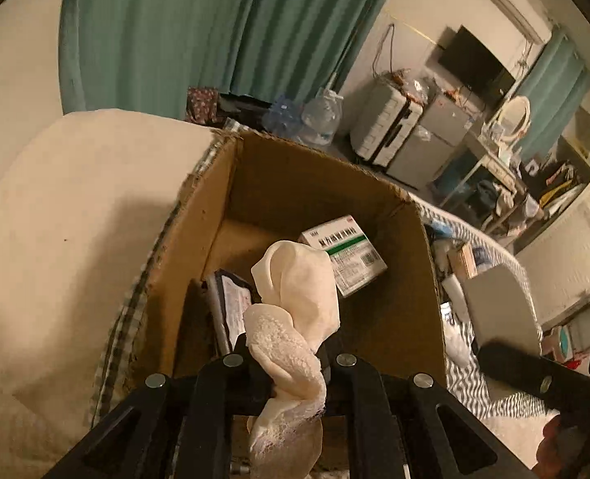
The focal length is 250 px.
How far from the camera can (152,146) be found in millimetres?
368

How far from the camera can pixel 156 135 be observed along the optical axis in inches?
15.13

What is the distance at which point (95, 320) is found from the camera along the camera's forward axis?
0.20 m

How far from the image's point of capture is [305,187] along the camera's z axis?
278mm

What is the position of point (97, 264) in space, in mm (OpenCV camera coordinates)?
(-237, 27, 235)

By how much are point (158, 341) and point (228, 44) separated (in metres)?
1.94

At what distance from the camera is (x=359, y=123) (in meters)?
1.71

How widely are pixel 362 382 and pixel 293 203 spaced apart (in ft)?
0.81

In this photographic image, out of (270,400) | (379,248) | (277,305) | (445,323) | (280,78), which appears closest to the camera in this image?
(270,400)

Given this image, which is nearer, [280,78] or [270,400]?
[270,400]

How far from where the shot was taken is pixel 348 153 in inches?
69.66

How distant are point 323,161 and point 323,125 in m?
1.31

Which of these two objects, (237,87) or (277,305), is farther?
(237,87)

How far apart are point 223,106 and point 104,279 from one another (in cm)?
159.3

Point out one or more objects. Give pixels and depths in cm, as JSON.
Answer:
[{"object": "flat dark-edged packet", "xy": [231, 304], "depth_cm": 22.1}, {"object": "white pillow", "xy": [73, 234], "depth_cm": 23.8}, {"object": "crumpled white cloth", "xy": [298, 296], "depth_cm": 9.4}, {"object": "open cardboard box", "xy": [421, 296], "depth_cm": 21.7}]

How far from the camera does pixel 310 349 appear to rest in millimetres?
83

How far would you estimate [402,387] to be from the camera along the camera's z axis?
0.07 meters

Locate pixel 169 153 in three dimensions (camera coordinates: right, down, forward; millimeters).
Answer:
(-211, -148, 372)
